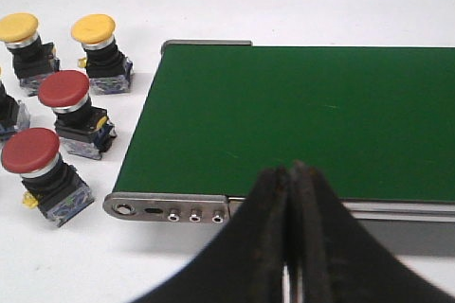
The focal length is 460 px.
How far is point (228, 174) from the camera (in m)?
0.310
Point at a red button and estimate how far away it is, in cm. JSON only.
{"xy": [28, 151], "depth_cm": 31.9}
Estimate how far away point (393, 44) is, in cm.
50.5
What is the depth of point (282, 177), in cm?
10.4
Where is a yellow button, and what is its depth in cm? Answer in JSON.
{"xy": [92, 29], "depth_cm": 41.1}
